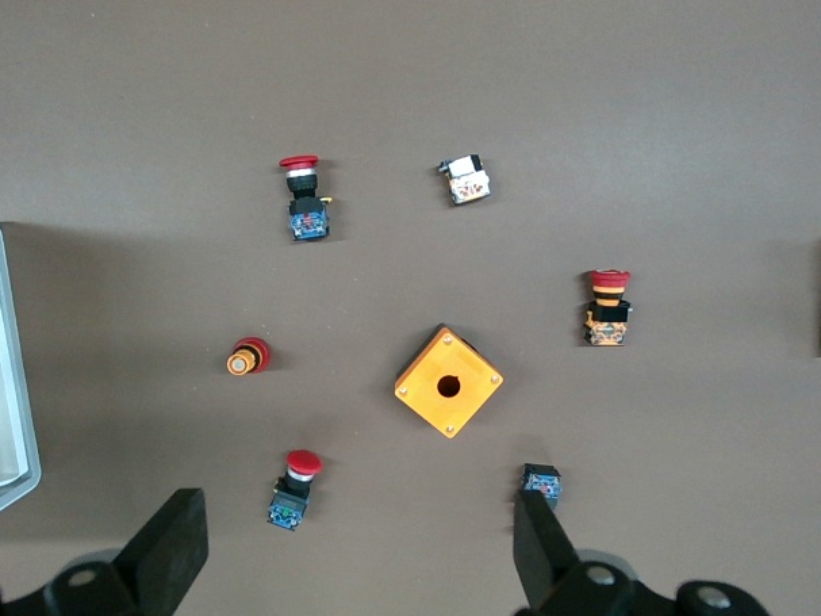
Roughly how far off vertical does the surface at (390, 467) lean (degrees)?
90°
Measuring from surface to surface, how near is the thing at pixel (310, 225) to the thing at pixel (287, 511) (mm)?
258 millimetres
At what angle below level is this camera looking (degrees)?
83°
